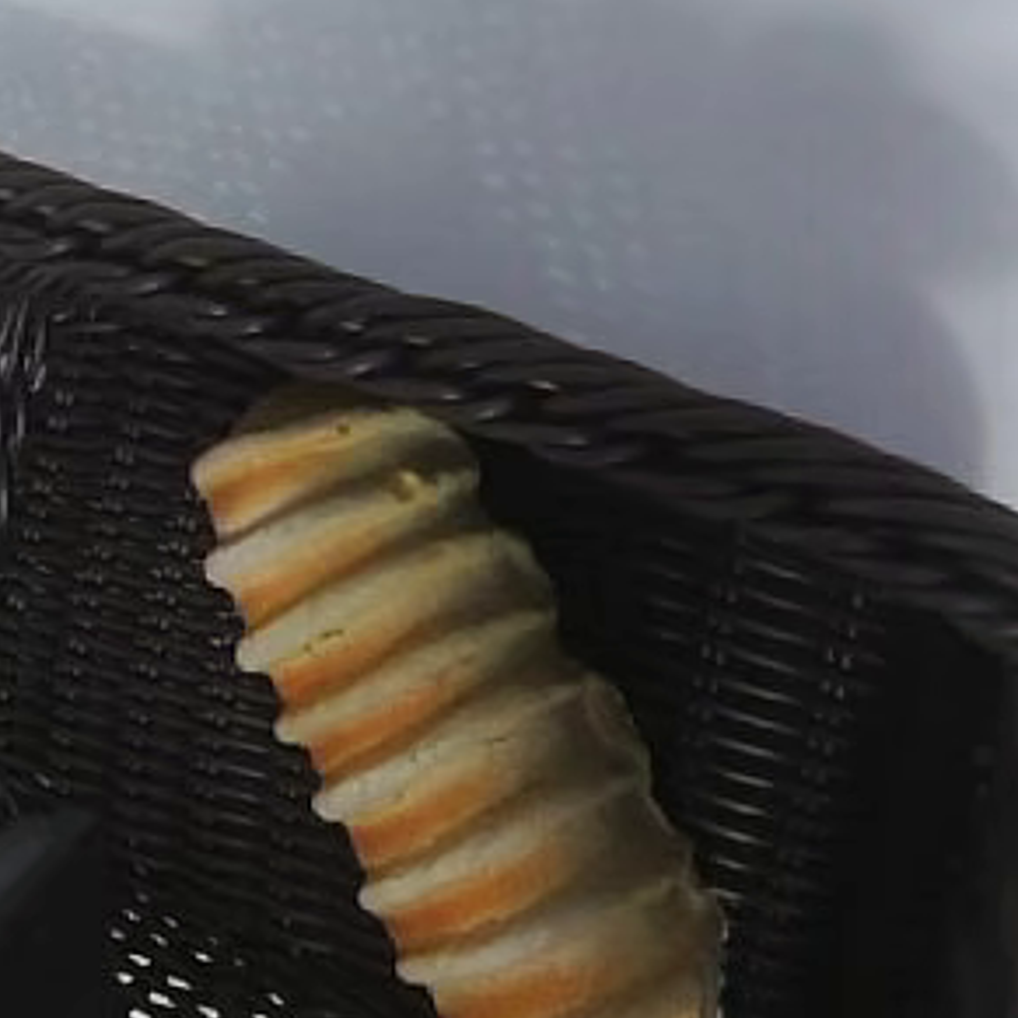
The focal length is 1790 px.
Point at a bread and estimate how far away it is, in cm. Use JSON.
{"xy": [529, 883], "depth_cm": 32.9}
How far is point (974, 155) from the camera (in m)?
0.33
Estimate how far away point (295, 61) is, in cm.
39.7
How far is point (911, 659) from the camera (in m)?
0.34
